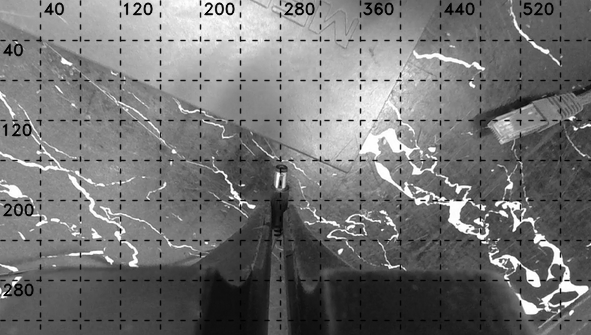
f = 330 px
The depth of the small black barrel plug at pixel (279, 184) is 14.2 centimeters.
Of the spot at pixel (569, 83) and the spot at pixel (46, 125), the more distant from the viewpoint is the spot at pixel (569, 83).
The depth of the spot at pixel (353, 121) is 13.2 centimeters.
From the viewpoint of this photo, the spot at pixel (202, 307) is 3.2 centimeters away.
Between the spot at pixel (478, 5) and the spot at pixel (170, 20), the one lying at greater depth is the spot at pixel (478, 5).
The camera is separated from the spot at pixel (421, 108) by 16.0 centimeters.
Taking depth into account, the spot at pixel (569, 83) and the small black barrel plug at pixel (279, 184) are 15.2 centimeters apart.
